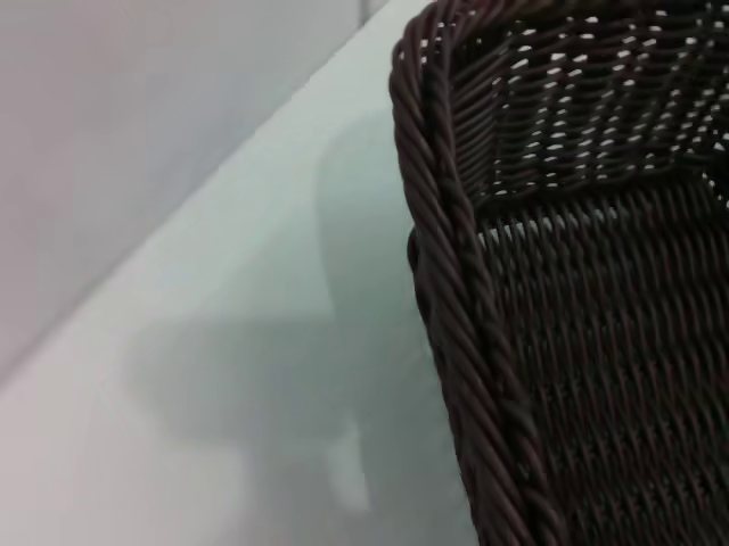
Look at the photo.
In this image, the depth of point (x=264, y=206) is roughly 39 centimeters.
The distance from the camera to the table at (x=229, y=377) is 35 centimeters.
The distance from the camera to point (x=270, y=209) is 39 centimeters.
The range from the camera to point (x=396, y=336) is 37 centimeters.
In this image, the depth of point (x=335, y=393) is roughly 35 centimeters.
